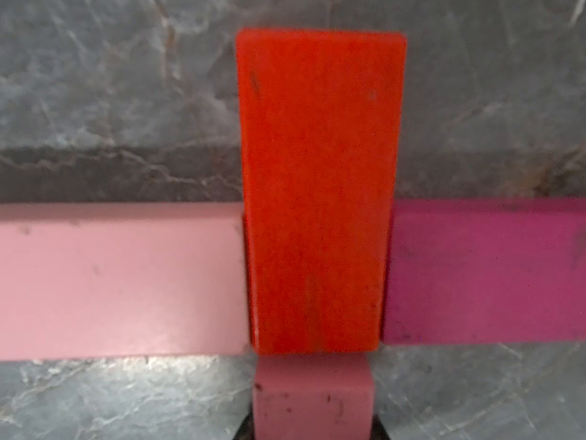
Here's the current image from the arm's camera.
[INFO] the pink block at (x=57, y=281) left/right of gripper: left
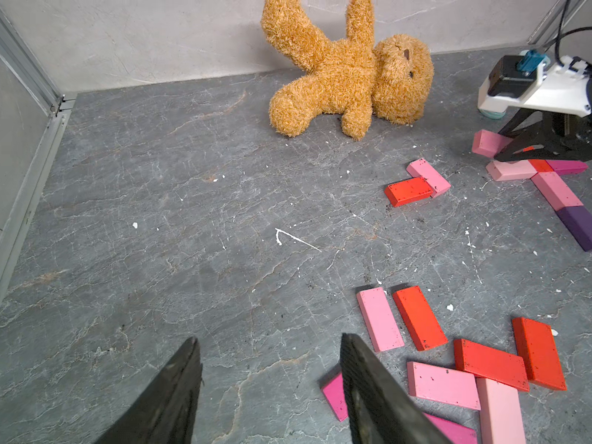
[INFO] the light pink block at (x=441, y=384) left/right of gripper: right
